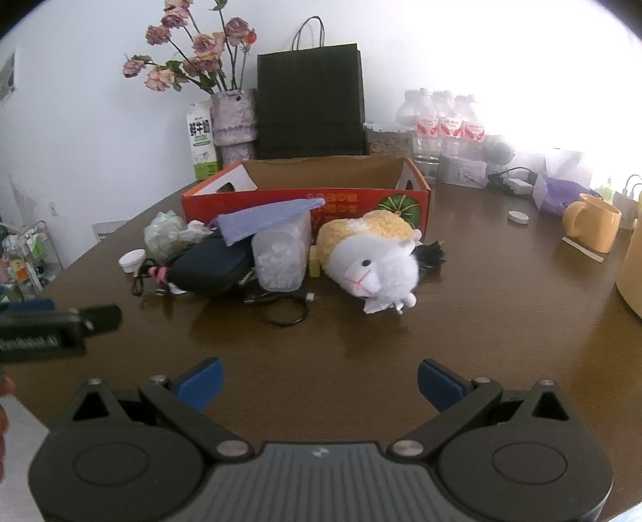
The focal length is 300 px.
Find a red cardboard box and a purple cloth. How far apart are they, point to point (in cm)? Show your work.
Red cardboard box: pixel (354, 199), depth ~ 34.4 cm
Purple cloth: pixel (265, 219), depth ~ 26.2 cm
Offset across the image ~ 10.0 cm
Depth offset = 34.4 - 26.2 = 8.2 cm
Distance = sqrt(offset across the image**2 + depth offset**2) = sqrt(10.0**2 + 8.2**2) = 12.9 cm
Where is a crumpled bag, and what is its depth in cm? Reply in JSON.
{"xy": [165, 233], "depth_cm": 35.3}
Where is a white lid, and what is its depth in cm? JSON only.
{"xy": [133, 259], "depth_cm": 34.8}
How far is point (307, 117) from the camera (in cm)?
62.0
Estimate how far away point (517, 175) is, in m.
0.636
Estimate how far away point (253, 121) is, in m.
0.663
